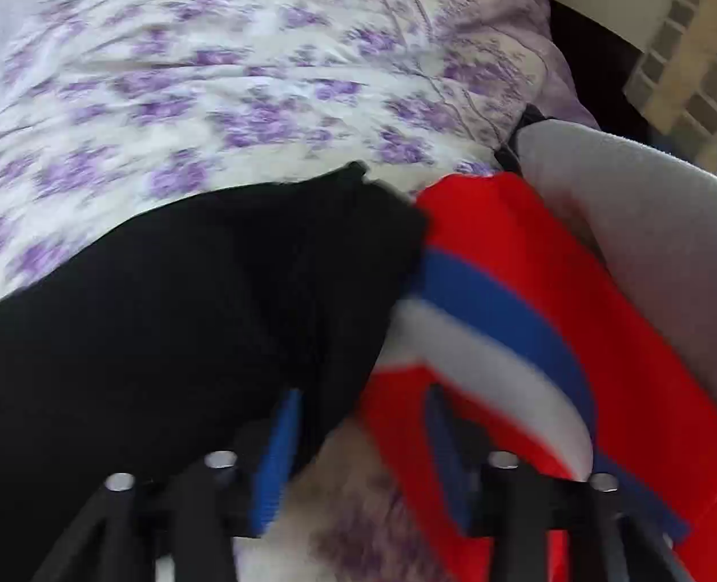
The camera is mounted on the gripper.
Query: Depth check: which is nearer the camera, the surface at 406,402 or the surface at 405,21?
Result: surface at 406,402
Query: I wonder if the surface at 276,167 is further away from the camera than the surface at 347,525. (yes/no)
Result: Yes
Query: Measure the surface at 351,446 to the surface at 161,286, straight line. In centimeters, please. Number only.
Result: 9.0
Query: the depth at the surface at 161,286? In centimeters, please. Number only.
Result: 11.9
Query: Where along the depth axis is the surface at 345,67, counting from the camera? In centimeters, please. Number only.
Result: 25.6
Query: So how far away from us is the surface at 351,446 in this picture? In centimeters, please. Number only.
Result: 10.8
Query: Please estimate how far the surface at 345,67 lies from the surface at 347,525. In centimeters, please. Number only.
Result: 31.1
